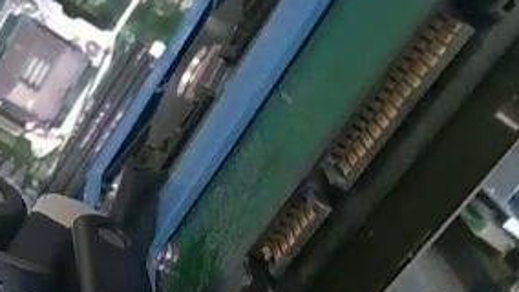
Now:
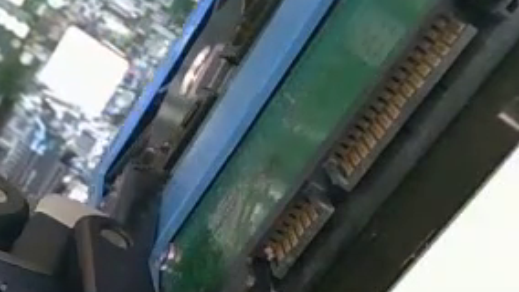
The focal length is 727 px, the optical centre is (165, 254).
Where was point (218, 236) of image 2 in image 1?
moved
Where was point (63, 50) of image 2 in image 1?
hidden
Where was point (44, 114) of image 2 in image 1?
hidden
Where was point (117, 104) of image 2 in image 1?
hidden
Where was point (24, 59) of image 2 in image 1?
hidden
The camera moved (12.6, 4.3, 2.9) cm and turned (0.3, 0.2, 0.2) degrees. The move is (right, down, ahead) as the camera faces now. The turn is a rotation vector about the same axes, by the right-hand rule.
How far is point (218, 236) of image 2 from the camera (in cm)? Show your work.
In image 1: it moved, so can't triangulate
Estimated depth ≈ 11.8 cm
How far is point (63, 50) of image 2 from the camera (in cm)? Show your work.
In image 1: hidden, so can't triangulate
Estimated depth ≈ 47.5 cm
